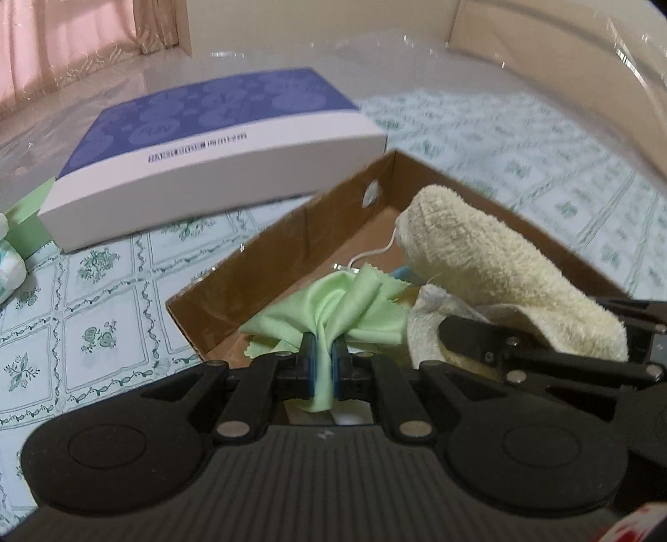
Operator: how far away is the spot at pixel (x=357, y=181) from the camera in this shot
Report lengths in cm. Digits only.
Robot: 22.7
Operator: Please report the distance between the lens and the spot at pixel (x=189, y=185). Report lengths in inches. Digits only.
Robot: 9.9
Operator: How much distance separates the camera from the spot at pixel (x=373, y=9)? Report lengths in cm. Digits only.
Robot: 93.7
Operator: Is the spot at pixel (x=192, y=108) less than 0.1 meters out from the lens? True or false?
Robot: false
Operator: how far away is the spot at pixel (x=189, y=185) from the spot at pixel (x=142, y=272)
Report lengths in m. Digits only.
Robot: 0.086
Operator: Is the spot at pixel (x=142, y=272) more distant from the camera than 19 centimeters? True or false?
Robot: true
